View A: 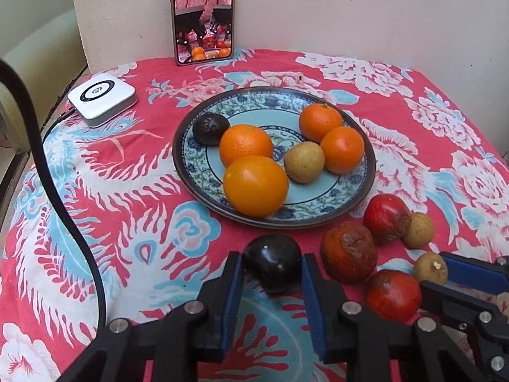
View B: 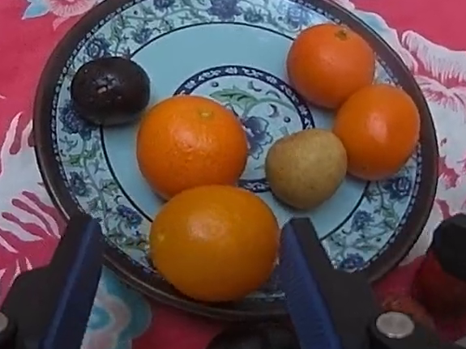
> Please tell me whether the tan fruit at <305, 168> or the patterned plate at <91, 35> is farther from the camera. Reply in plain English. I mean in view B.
The patterned plate, by depth.
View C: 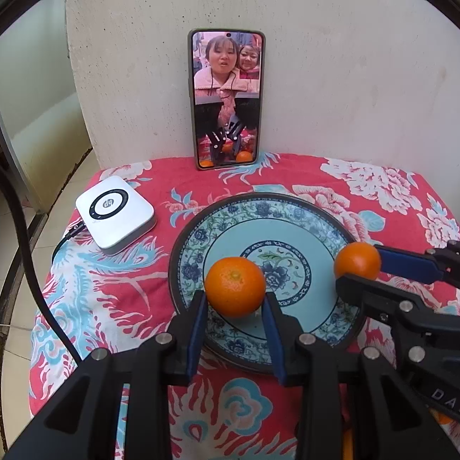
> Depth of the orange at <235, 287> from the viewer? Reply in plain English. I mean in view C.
About 10.6 centimetres.
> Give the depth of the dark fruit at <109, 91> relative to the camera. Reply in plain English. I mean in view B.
The camera is 16.5 centimetres from the dark fruit at <109, 91>.
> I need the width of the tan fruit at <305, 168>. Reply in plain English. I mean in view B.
Somewhere near 2.7 centimetres.
